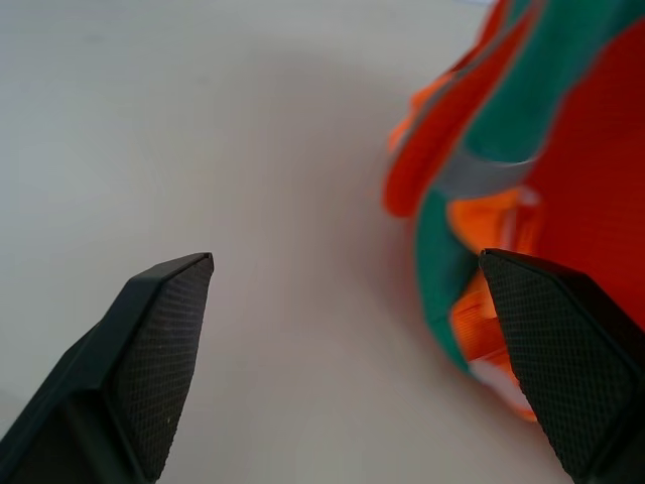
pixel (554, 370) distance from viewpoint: 7 centimetres
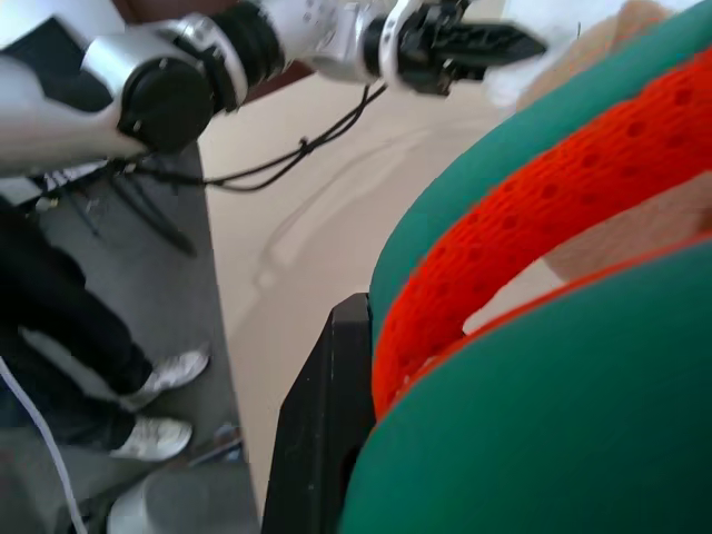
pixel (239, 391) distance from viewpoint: 30 centimetres
